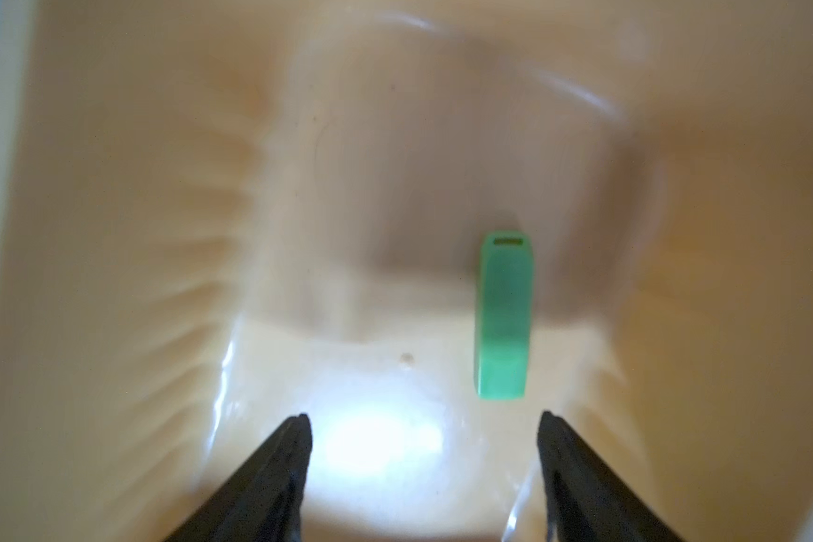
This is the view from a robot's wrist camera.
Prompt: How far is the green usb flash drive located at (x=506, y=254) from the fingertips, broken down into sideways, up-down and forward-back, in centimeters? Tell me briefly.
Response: It's 3.3 centimetres right, 3.9 centimetres up and 3.7 centimetres forward.

